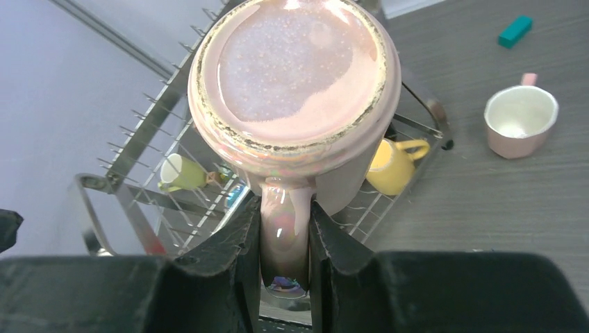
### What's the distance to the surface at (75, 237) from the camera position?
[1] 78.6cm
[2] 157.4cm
1

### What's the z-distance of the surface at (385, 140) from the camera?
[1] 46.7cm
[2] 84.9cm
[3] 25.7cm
1

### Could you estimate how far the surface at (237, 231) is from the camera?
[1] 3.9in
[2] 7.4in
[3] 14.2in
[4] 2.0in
1

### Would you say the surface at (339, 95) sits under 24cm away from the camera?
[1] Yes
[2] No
1

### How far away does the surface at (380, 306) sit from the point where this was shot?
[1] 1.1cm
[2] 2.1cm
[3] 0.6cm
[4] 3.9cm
4

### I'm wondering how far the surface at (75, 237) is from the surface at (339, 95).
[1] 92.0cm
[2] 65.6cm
1

